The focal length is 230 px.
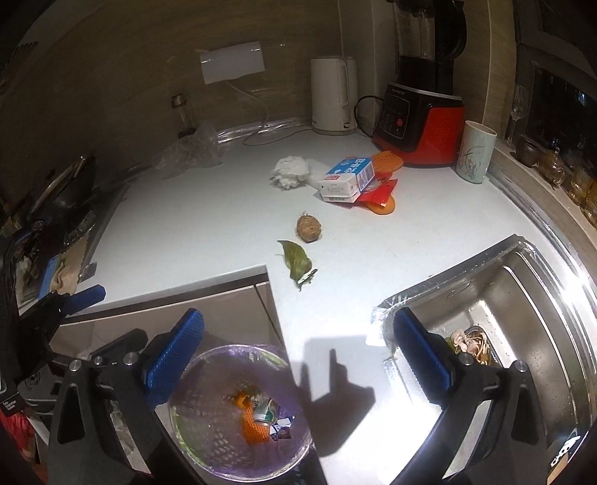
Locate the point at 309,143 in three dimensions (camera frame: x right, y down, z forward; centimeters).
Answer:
(3.4, -29.3, 61.1)

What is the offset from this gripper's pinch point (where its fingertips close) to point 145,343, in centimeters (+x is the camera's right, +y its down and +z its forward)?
(-12.0, 4.0, 0.9)

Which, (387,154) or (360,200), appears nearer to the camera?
(360,200)

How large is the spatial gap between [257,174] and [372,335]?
0.422 metres

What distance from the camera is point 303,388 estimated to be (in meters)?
0.203

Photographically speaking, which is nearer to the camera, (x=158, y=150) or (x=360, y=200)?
(x=360, y=200)

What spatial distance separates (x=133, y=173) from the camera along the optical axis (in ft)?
2.168

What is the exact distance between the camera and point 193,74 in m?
0.516

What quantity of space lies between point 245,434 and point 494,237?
0.690 meters

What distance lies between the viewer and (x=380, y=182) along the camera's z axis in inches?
15.36

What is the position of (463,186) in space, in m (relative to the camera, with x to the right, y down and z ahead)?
(0.383, -0.137, 0.417)

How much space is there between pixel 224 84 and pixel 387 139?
52.5cm

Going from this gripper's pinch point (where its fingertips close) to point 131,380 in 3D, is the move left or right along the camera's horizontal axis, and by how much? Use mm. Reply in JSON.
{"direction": "left", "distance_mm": 57}

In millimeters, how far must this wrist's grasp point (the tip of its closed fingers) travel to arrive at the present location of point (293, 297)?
155

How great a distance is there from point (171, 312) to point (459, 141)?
748 millimetres

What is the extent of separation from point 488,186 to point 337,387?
0.569 meters

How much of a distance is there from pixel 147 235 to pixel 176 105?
42.8 cm

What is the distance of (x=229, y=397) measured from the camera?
0.463 metres

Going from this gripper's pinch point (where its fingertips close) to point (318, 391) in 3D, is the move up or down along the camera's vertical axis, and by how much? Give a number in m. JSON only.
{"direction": "down", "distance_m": 0.112}

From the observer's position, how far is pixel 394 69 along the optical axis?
476 mm

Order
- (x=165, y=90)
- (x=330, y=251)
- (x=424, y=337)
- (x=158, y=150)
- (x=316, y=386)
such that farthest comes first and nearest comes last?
(x=158, y=150) > (x=165, y=90) > (x=330, y=251) > (x=316, y=386) > (x=424, y=337)

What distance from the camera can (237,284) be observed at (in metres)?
0.360

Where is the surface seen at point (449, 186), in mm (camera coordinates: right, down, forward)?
(336, -131, 417)

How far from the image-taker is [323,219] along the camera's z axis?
376 mm

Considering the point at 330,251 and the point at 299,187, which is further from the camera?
the point at 299,187

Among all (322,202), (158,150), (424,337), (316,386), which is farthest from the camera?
(158,150)

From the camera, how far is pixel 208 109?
61.9 cm
